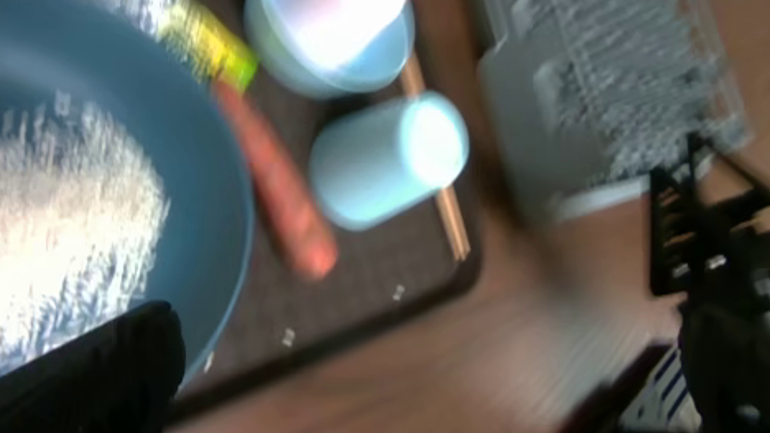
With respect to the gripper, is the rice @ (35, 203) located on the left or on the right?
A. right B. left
B.
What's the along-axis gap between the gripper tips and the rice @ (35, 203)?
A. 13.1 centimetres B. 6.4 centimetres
A.
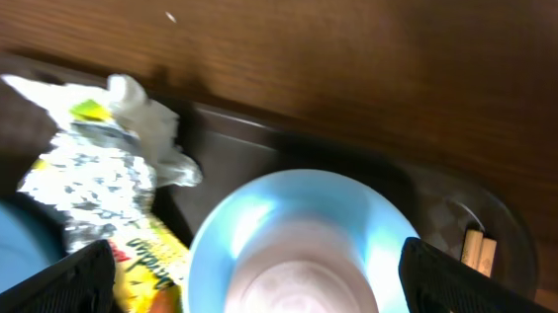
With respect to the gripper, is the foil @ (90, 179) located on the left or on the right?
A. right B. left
B.
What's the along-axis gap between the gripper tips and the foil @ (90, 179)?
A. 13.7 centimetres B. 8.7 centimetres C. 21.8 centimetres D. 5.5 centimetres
B.
